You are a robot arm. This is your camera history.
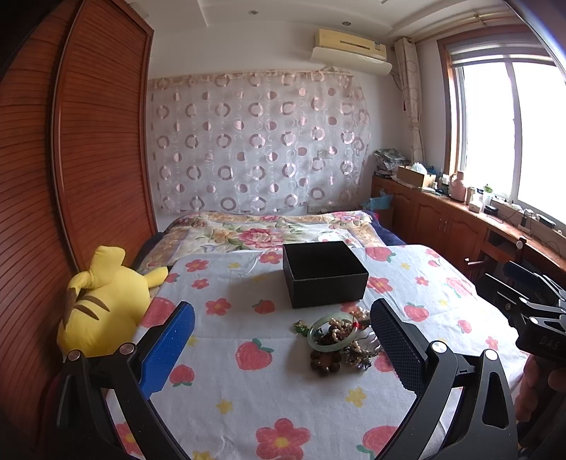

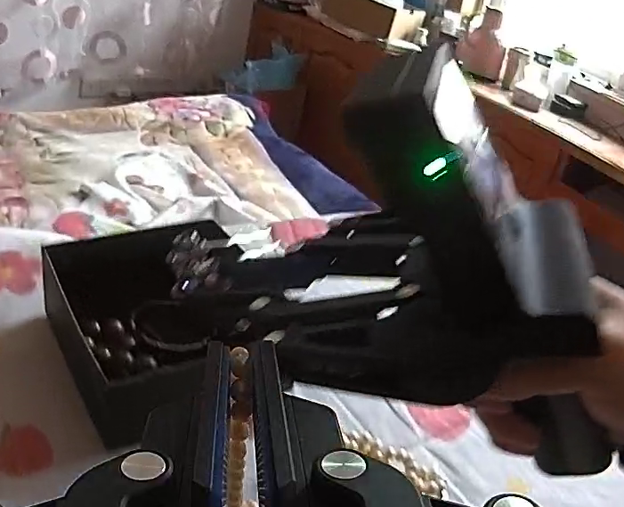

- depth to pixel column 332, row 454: 0.084 m.
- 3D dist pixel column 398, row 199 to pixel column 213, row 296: 0.114 m.
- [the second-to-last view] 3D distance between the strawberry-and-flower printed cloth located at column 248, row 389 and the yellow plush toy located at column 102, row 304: 0.506 m.
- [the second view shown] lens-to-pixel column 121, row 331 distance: 0.320 m.
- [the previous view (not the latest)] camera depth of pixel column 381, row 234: 1.289 m.
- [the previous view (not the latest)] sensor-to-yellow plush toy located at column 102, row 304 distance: 0.429 m.
